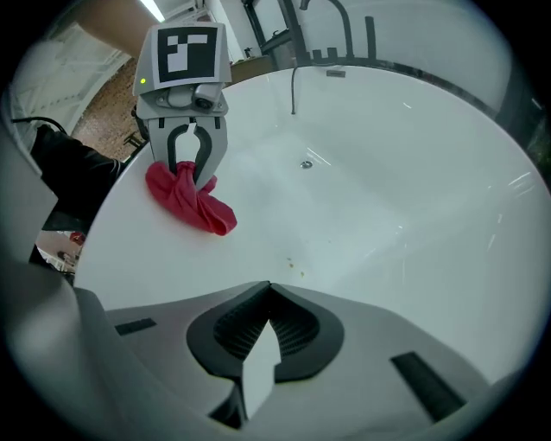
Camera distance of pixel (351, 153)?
47.0 cm
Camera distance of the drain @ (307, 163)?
63.2 cm
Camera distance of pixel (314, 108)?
52.4 cm
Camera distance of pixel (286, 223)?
47.1 cm
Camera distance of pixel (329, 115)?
47.1 cm
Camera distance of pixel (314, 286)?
35.5 cm
